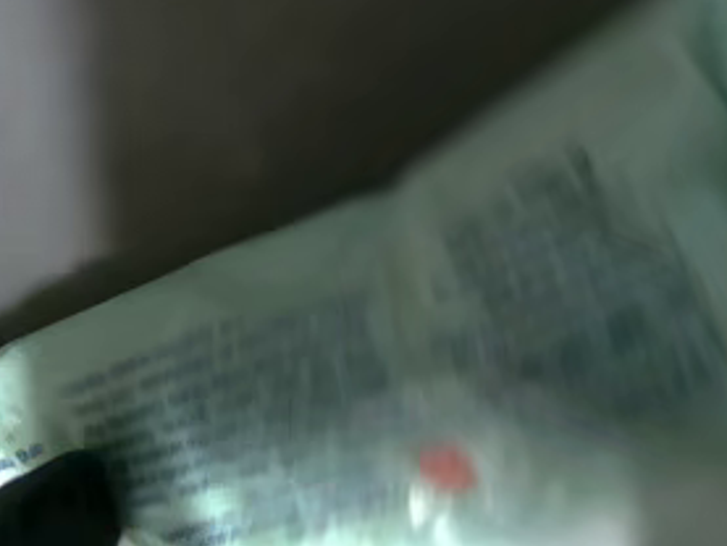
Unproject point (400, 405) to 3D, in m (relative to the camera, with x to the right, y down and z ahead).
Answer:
(0.004, 0.014, 0.093)

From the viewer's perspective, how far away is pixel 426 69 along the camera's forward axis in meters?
0.093

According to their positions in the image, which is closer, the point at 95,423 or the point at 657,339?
the point at 657,339

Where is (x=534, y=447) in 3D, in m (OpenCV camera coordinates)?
(0.018, 0.018, 0.089)

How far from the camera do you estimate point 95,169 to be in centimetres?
10.6

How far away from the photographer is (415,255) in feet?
0.301

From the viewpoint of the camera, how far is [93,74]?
102 millimetres

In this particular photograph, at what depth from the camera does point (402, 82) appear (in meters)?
0.094

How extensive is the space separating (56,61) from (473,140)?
0.049 m

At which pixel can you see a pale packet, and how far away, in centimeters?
(531,316), 8.8 centimeters

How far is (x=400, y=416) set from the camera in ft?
0.304

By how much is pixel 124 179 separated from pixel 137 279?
0.012m

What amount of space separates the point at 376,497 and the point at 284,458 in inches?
0.43

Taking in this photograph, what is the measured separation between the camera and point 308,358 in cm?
9.6

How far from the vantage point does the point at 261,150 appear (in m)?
0.101
